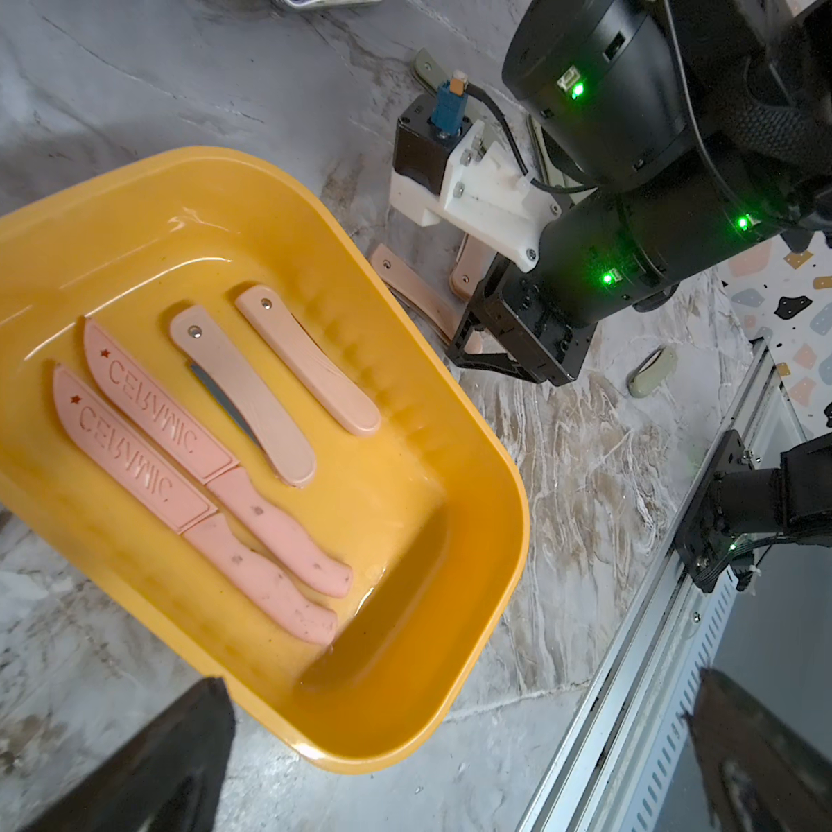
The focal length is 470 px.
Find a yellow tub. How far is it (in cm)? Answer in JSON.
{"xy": [199, 223], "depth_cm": 22.2}
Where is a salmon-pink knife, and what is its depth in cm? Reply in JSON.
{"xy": [97, 428], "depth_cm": 20.3}
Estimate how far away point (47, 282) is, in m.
0.185
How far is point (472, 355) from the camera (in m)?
0.313
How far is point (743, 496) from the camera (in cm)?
48.9
